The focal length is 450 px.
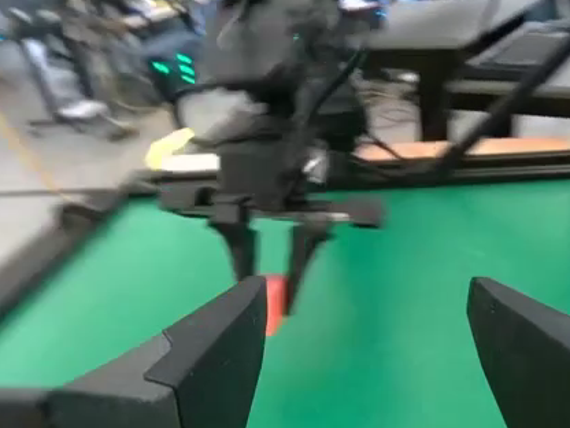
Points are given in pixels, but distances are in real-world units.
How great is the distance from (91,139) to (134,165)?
42.86 inches

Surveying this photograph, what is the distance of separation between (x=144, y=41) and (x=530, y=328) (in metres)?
5.482

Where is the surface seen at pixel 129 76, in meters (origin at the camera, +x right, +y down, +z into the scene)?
(-1.635, -1.460, 4.923)

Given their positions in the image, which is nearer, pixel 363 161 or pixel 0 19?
pixel 363 161

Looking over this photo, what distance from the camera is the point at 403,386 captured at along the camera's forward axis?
1.187ft

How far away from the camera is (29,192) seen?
3437 millimetres

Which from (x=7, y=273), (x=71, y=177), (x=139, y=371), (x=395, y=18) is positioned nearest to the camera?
(x=139, y=371)

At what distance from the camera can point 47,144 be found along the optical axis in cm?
440.1

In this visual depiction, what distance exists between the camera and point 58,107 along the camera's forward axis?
4821 millimetres

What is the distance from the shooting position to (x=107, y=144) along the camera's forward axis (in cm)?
412.8

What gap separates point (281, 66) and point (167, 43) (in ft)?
17.545

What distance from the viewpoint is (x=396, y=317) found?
0.433m

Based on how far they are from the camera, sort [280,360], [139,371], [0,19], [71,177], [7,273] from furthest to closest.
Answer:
[0,19], [71,177], [7,273], [280,360], [139,371]

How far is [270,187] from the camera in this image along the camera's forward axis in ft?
0.976

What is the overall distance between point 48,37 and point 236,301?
5236 millimetres

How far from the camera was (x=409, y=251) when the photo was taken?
52.2cm

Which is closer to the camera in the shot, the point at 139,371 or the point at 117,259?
the point at 139,371

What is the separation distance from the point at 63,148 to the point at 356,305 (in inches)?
171.91

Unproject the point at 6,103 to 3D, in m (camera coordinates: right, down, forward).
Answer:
(-3.078, -1.222, 5.260)

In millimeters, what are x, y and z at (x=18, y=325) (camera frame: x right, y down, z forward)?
(-305, 129, 538)

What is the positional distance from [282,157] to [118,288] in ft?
1.200

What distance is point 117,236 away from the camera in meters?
0.685

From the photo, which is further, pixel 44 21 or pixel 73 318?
pixel 44 21
